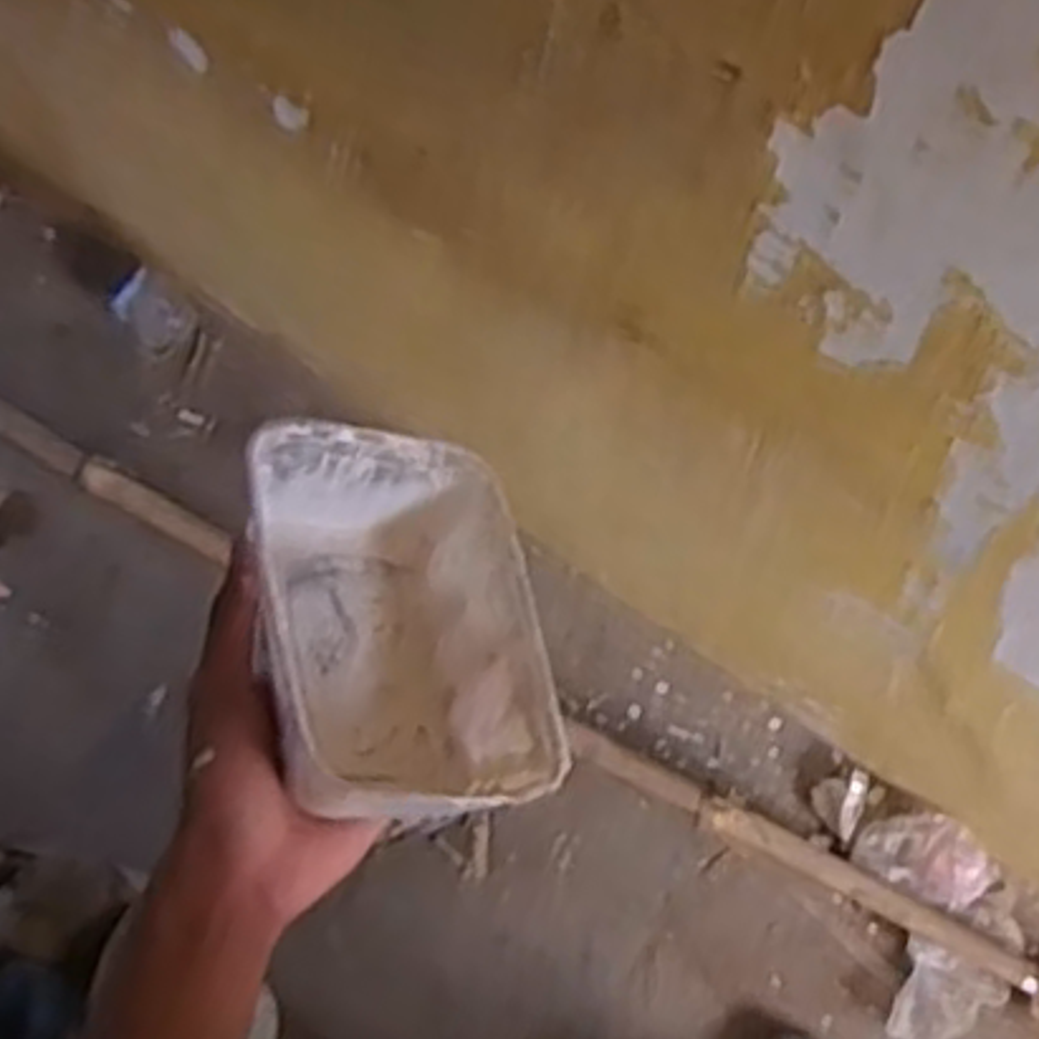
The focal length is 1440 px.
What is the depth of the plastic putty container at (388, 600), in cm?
60.8
